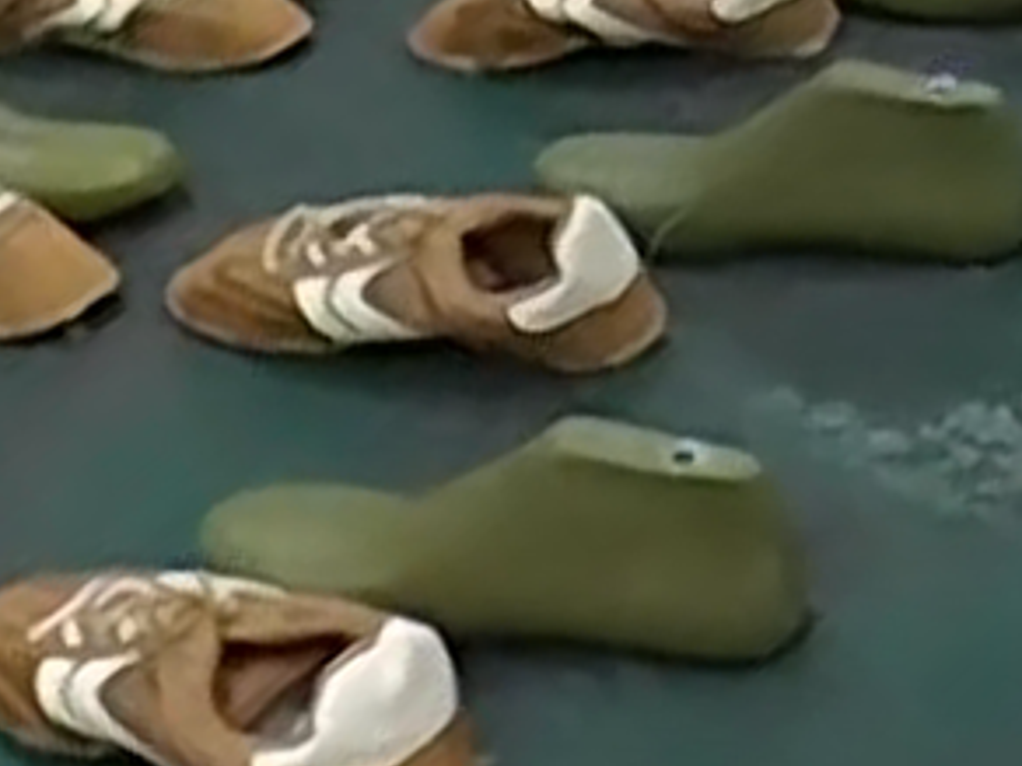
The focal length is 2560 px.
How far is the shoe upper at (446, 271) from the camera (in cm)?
118.3
